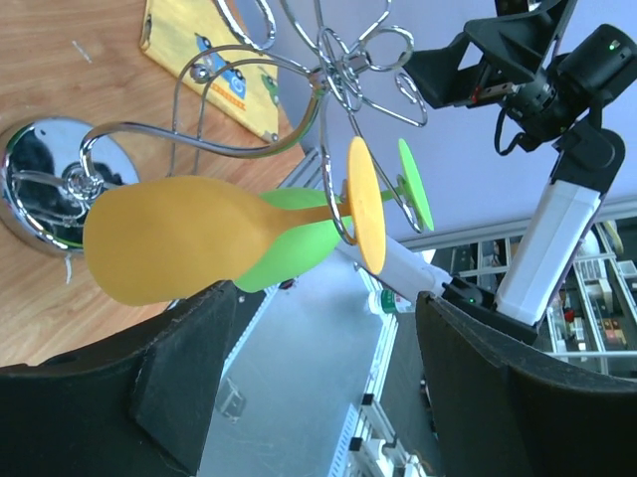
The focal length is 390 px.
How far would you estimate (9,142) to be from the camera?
0.347 metres

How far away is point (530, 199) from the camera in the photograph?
0.808m

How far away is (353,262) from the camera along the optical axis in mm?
974

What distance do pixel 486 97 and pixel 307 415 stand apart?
22.77 inches

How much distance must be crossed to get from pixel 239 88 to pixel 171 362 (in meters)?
0.650

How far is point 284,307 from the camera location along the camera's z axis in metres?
0.692

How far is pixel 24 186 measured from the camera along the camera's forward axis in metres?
0.349

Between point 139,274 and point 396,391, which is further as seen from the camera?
point 396,391

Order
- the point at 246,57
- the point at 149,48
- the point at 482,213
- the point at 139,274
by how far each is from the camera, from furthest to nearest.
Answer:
the point at 482,213 > the point at 246,57 > the point at 149,48 > the point at 139,274

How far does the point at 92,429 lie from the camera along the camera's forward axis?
0.062 meters

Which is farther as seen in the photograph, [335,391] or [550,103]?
[335,391]

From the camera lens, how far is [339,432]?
0.778 meters

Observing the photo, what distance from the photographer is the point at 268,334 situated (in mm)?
640

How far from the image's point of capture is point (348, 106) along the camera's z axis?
251 millimetres

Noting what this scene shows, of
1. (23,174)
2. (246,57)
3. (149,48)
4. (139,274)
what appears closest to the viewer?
(139,274)

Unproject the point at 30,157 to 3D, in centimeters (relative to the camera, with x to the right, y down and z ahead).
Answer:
(-27.3, -7.8, 35.6)

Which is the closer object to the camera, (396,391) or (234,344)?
(234,344)

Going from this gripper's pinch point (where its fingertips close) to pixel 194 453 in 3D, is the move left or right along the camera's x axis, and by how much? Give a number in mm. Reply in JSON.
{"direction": "left", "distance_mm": 36}

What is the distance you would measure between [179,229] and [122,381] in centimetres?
15.7

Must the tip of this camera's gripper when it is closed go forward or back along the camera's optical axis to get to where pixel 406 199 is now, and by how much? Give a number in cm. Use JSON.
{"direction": "forward", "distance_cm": 14.1}

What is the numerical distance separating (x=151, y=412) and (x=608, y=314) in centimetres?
497.0

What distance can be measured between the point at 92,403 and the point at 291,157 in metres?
0.772

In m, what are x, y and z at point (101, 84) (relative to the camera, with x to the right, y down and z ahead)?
(-0.265, -0.186, 0.455)

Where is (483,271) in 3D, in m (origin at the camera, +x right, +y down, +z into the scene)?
(2.015, 0.379, 4.928)

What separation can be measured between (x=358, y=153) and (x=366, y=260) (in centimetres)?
5.9

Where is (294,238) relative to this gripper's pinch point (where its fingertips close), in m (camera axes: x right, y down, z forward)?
(-0.023, -0.021, 0.150)

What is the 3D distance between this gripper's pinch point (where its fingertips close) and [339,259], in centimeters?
76.0
